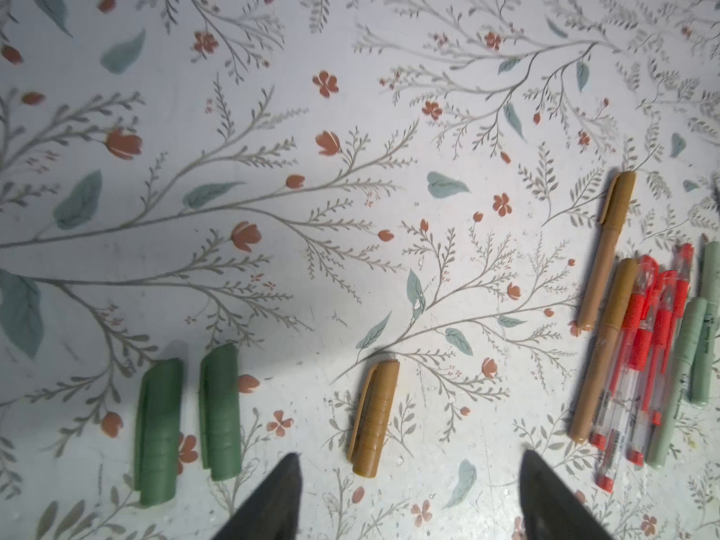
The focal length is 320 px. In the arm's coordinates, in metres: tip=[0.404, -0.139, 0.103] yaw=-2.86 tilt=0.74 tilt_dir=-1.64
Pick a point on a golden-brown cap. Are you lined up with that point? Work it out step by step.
Golden-brown cap: pixel (375, 418)
Spot straight below the gripper: (361, 420)
Gap right in the image ≈ 0.007 m
Gap up in the image ≈ 0.002 m
Image right, in the arm's axes = (cos(yaw), sin(yaw)) = (cos(-2.86), sin(-2.86)) = (-0.961, -0.278)
Image up, in the arm's axes = (-sin(yaw), cos(yaw)) = (0.278, -0.961)
Move = gap right · image right + gap up · image up = 0.007 · (-0.961, -0.278) + 0.002 · (0.278, -0.961) = (-0.006, -0.004) m
Target = tip + move = (0.404, -0.139) + (-0.006, -0.004) = (0.398, -0.143) m
Distance to move = √((-0.006)² + (-0.004)²) = 0.007 m
Lined up (within 0.02 m)? 0.007 < 0.02, so yes
